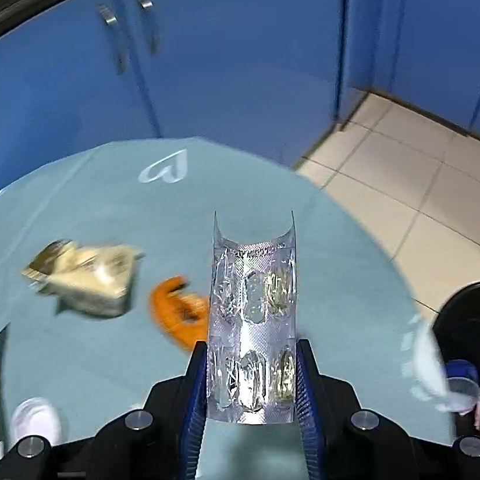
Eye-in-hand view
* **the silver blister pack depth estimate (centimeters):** 11
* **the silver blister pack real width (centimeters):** 3
